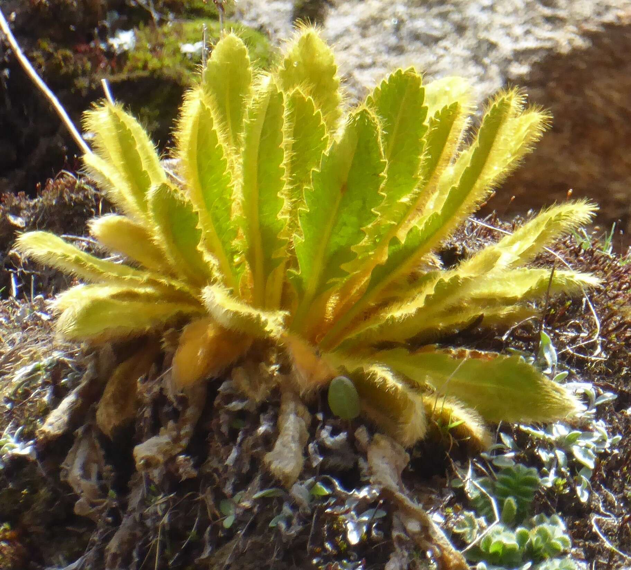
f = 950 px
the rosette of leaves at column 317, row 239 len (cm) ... 29.7
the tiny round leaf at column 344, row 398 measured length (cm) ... 2.2
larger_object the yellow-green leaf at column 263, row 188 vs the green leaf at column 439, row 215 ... green leaf
